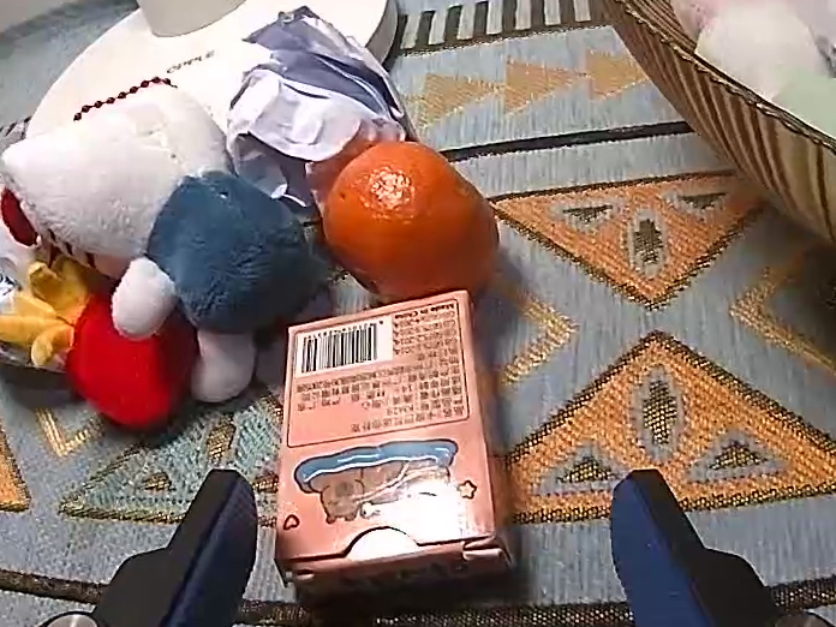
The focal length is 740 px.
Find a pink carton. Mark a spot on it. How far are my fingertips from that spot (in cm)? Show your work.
Where the fingertips would meet: pixel (433, 498), depth ≈ 12.9 cm
Pink carton: pixel (389, 476), depth ≈ 13.0 cm
Forward = object depth − fingertip depth = 13.0 − 12.9 = 0.1 cm
Right of the fingertips ≈ -0.8 cm
Down from the fingertips ≈ -0.4 cm
Straight-line distance = √(forward² + right² + down²) = √(0.1² + (-0.8)² + (-0.4)²) = 0.9 cm
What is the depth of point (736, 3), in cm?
14.9
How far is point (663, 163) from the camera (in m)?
0.19
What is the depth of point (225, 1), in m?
0.28
